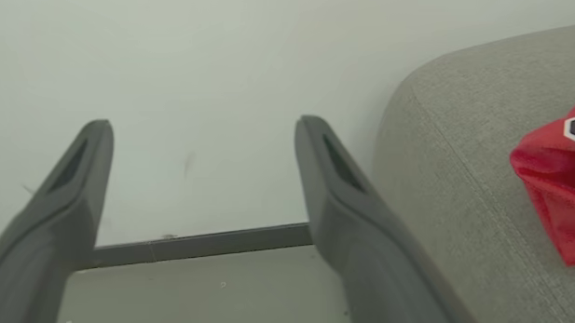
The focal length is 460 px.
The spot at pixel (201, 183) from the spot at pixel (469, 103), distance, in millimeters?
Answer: 391 mm
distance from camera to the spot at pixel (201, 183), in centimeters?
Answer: 69.2 cm
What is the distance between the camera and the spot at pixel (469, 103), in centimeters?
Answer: 42.9 cm
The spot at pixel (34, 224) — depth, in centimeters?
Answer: 7.4 cm
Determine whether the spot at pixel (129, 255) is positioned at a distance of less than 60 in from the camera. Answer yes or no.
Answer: yes
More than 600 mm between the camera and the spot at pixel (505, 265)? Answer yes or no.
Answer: no
